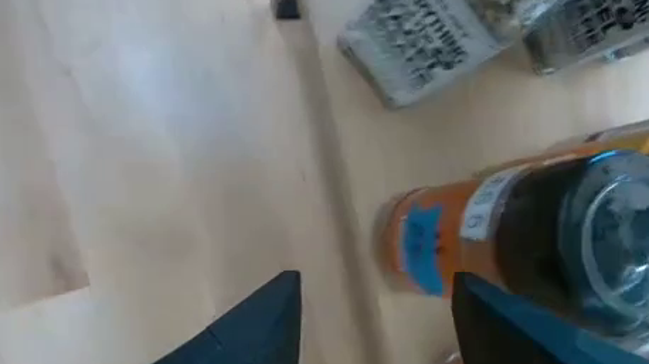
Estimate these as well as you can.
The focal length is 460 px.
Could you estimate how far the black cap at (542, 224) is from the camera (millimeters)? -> The black cap at (542, 224) sits about 100 mm away.
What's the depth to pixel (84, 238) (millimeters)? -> Roughly 202 mm from the viewpoint.
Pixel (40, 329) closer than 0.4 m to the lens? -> yes
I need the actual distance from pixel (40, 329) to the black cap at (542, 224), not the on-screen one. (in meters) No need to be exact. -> It comes to 0.20 m.
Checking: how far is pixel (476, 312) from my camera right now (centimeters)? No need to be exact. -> Pixel (476, 312) sits about 9 cm away.
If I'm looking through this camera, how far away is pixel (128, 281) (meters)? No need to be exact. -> It's roughly 0.21 m from the lens.
